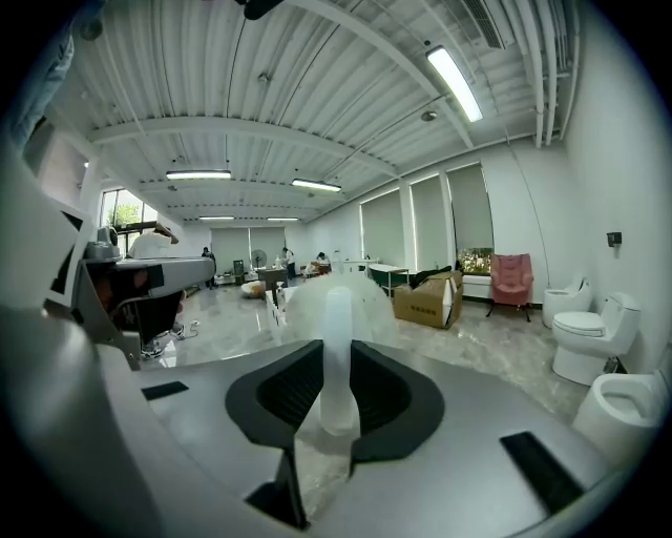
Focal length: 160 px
The camera's distance to the spot at pixel (474, 319) comes out to 1.69 m.
Along the camera's viewing axis, the spot at pixel (404, 160) is 2.86 m out.
Weighing the spot at pixel (386, 168) against the spot at pixel (335, 211) for camera distance, the nearer is the spot at pixel (386, 168).
The spot at pixel (239, 225) appears at a camera distance of 5.54 m.
